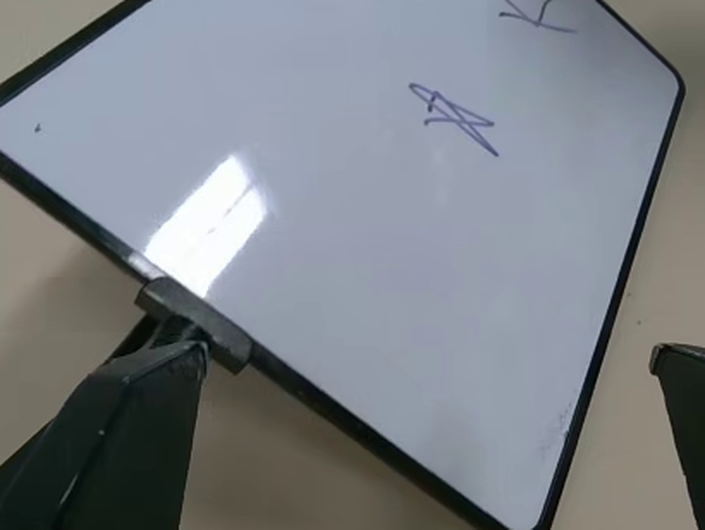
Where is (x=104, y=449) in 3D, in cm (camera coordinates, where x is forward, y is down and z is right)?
(6.6, 1.8, -2.4)

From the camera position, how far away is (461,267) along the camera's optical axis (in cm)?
22.5

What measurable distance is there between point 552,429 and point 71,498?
176mm

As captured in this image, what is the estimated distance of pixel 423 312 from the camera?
0.688ft

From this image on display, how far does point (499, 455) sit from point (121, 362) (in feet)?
0.460

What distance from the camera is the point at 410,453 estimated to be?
7.33 inches

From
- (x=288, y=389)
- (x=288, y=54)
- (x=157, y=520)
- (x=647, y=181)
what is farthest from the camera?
(x=647, y=181)

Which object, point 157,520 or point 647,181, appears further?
point 647,181

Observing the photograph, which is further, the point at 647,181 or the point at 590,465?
the point at 647,181

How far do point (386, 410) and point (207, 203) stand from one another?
7.6 cm

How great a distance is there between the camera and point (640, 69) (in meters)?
0.333

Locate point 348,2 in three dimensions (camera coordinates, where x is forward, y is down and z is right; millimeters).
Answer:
(253, -96, -1)

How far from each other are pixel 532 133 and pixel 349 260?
11.2 centimetres

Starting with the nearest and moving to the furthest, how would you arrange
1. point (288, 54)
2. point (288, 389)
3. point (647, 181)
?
point (288, 389) < point (288, 54) < point (647, 181)

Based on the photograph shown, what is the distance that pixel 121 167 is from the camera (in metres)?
0.181

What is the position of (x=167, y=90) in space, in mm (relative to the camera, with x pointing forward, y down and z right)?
(199, -50, -53)

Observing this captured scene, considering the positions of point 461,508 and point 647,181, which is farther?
point 647,181

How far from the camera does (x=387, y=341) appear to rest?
19.9 cm

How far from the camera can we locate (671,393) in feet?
0.320

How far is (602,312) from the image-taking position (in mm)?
244

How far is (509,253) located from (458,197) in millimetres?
27

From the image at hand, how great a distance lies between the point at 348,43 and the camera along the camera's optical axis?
244 millimetres

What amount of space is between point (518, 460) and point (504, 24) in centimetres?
19.0
